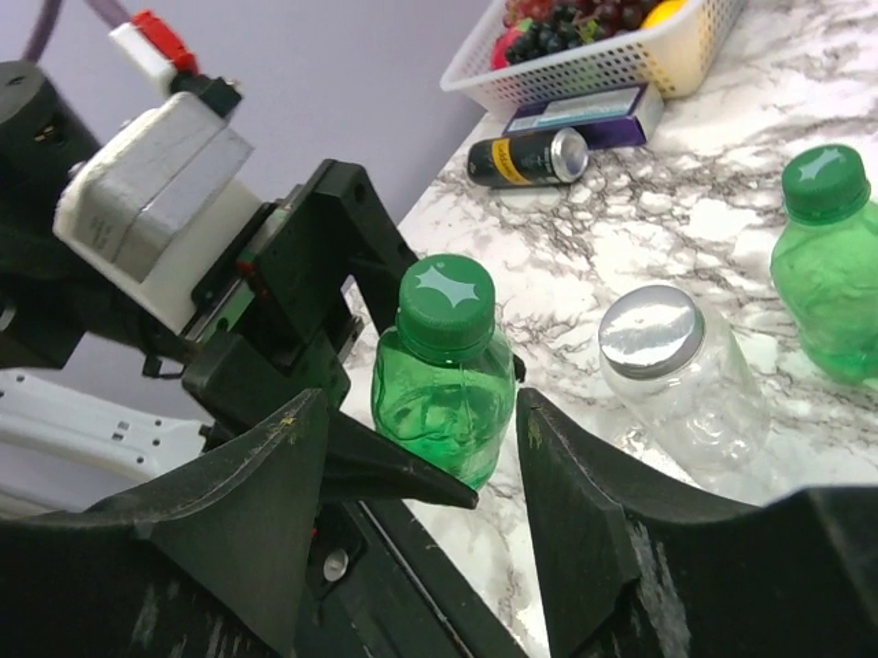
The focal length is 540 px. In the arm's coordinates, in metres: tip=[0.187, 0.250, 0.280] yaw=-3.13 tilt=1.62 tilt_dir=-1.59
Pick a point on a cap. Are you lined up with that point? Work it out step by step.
Cap: at (827, 185)
Spot straight below the gripper: (715, 620)
Offset right in the picture ≈ 0.135 m
Offset up in the picture ≈ 0.110 m
Picture right, in the arm's axes = (cos(yaw), sin(yaw)) = (cos(-3.13), sin(-3.13)) = (-1.000, -0.012)
Picture up, in the arm's axes = (-sin(yaw), cos(yaw)) = (0.012, -1.000)
Move = offset right × picture right + offset up × picture up = 0.135 × (-1.000, -0.012) + 0.110 × (0.012, -1.000) = (-0.134, -0.112) m
Target = tip + move = (0.187, 0.250) + (-0.134, -0.112) = (0.053, 0.138) m
Length of the move = √((-0.134)² + (-0.112)²) = 0.175 m
Lined up (within 0.02 m)? 0.175 ≥ 0.02, so no
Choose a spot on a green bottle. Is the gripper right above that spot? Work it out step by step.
Green bottle: at (443, 380)
Spot straight below the gripper: (715, 620)
Offset right in the picture ≈ -0.008 m
Offset up in the picture ≈ 0.025 m
Picture right, in the arm's axes = (cos(yaw), sin(yaw)) = (cos(-3.13), sin(-3.13)) = (-1.000, -0.012)
Picture up, in the arm's axes = (-sin(yaw), cos(yaw)) = (0.012, -1.000)
Move = offset right × picture right + offset up × picture up = -0.008 × (-1.000, -0.012) + 0.025 × (0.012, -1.000) = (0.008, -0.025) m
Target = tip + move = (0.187, 0.250) + (0.008, -0.025) = (0.195, 0.225) m
Length of the move = √(0.008² + (-0.025)²) = 0.026 m
Lined up (within 0.02 m)? 0.026 ≥ 0.02, so no
